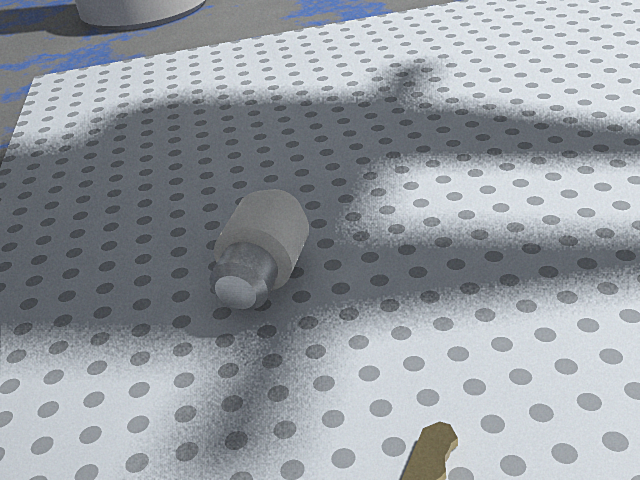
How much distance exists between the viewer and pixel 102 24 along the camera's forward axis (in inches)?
16.48

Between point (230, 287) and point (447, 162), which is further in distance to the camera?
point (447, 162)

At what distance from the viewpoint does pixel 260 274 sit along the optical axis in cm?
18.7

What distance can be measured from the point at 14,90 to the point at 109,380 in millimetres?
233

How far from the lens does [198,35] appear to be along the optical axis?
39.8cm

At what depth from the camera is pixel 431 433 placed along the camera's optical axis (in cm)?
15.5

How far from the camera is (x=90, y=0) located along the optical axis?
1.353ft

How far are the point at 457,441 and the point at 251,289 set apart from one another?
0.07 metres

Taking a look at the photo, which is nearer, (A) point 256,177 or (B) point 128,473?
(B) point 128,473

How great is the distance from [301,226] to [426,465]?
0.08 m

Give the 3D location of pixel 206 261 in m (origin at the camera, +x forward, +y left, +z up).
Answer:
(0.221, 0.035, -0.007)

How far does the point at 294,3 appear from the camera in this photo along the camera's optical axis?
0.42m

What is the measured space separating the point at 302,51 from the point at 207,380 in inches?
8.55

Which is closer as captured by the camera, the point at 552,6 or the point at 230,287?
the point at 230,287

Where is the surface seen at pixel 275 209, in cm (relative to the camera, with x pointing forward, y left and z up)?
(20.1, 1.2, 0.9)

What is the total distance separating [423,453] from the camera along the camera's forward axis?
0.15 meters

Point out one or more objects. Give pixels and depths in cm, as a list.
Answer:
- plug (258, 248): 19.2 cm

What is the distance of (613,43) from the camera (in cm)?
31.9
